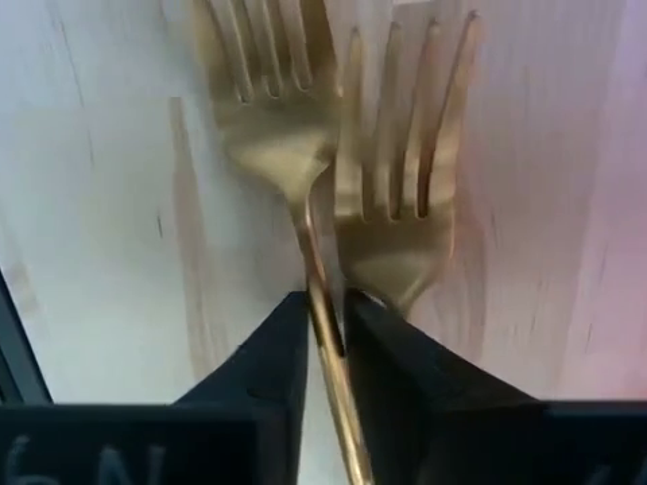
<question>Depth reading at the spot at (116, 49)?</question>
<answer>8.5 cm</answer>
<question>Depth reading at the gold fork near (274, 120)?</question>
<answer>8.5 cm</answer>
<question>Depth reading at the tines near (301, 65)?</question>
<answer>8.1 cm</answer>
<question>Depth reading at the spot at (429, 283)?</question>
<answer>10.0 cm</answer>
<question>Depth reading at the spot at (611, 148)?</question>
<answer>9.6 cm</answer>
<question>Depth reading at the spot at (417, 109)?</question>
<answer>8.7 cm</answer>
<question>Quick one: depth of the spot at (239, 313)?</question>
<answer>10.6 cm</answer>
